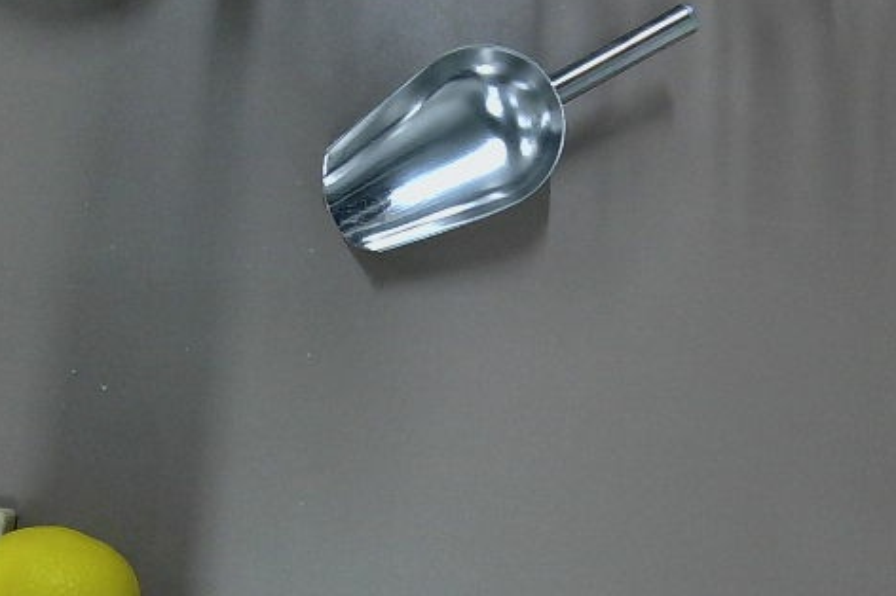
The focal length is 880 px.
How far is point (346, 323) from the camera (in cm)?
52.3
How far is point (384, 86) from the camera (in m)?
0.544
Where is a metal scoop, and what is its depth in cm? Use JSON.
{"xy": [448, 145], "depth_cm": 51.5}
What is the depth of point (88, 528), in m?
0.496
